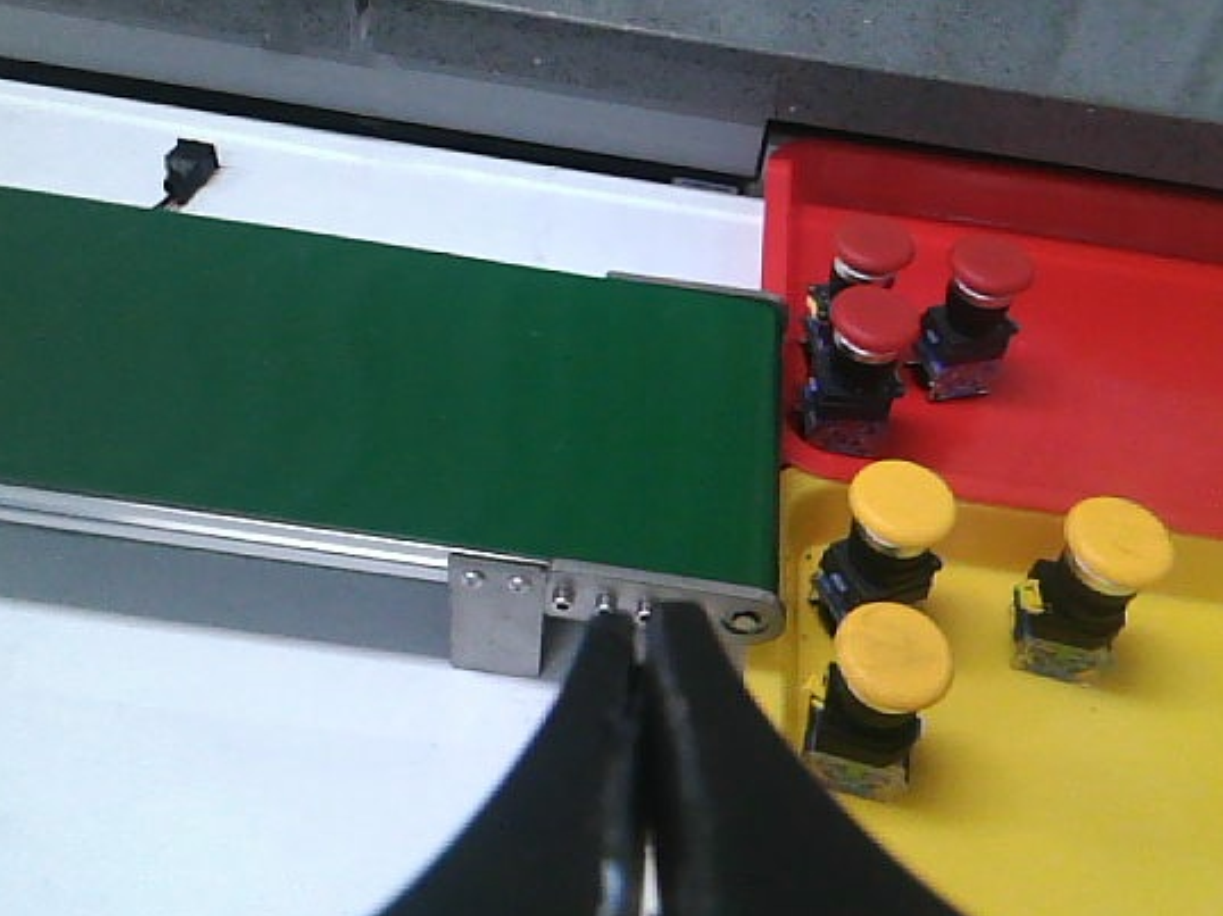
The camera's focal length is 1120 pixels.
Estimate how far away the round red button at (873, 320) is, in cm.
45.3
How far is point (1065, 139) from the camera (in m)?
0.588
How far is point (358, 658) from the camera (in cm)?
41.8
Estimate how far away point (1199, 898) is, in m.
0.381
